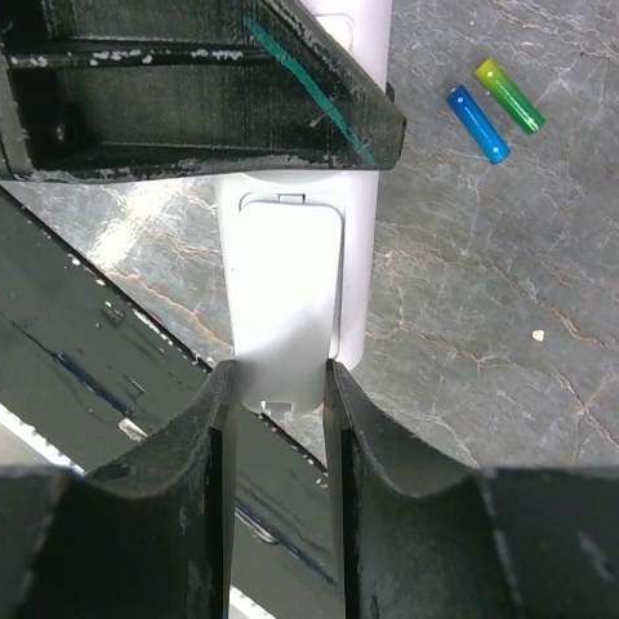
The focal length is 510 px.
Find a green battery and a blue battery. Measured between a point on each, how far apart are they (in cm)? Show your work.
Green battery: at (490, 74), depth ≈ 24.3 cm
Blue battery: at (459, 99), depth ≈ 24.8 cm
Difference across the image ≈ 1.7 cm
Depth difference = 24.8 − 24.3 = 0.5 cm
Total distance = √(difference across the image² + depth difference²) = √(1.7² + 0.5²) = 1.8 cm
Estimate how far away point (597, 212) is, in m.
0.266
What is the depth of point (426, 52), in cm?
25.2
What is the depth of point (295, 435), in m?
0.320
